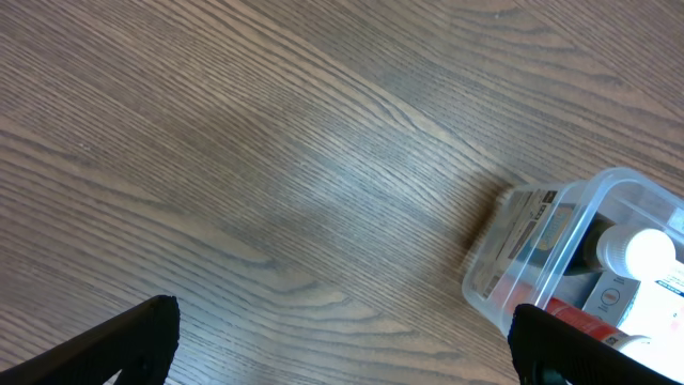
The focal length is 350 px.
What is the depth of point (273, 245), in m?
0.273
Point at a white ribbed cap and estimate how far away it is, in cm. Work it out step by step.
Location: (635, 250)
Endpoints: (632, 278), (639, 228)
Span in pixels = √((639 − 632)² + (278 − 228)²) = 50 px
True span ≈ 2.8 cm
Distance from the camera = focal length × true span ÷ span in pixels = 350 × 2.8 ÷ 50 = 19.6 cm
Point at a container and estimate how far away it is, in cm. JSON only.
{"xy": [547, 212], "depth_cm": 22.8}
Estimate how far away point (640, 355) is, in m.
0.161
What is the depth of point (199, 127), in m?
0.262
